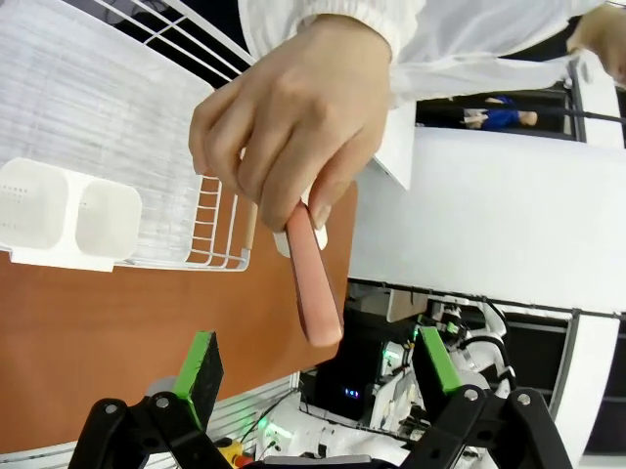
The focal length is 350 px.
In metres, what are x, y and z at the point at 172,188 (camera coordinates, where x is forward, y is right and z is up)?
(0.523, -0.218, 0.082)

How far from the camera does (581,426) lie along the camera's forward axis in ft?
9.08

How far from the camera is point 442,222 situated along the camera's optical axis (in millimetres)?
1586

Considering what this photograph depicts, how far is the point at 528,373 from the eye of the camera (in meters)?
3.53

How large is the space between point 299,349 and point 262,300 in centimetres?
23.7

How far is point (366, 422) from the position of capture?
182.8 cm

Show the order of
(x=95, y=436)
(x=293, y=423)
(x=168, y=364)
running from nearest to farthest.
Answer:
1. (x=95, y=436)
2. (x=168, y=364)
3. (x=293, y=423)

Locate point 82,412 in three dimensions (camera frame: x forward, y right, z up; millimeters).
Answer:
(387, -326, -246)

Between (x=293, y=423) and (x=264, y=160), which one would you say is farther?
(x=293, y=423)

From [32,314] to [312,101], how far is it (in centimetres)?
40.9

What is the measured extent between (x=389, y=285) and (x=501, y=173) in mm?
764

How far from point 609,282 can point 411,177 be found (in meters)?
1.10

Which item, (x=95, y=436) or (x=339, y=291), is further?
(x=339, y=291)

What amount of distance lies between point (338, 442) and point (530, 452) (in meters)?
0.96

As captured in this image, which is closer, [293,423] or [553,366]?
[293,423]

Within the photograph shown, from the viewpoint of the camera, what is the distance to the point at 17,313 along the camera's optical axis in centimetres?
31.3

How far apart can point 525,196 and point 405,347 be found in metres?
1.07

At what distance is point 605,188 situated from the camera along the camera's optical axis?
1209 millimetres

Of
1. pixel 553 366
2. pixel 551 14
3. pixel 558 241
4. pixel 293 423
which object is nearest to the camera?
pixel 551 14

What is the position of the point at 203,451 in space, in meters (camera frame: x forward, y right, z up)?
(0.074, -0.027, -0.052)

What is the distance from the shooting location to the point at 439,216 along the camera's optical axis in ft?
5.23

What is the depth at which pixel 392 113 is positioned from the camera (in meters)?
1.30

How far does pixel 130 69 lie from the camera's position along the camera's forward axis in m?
0.42
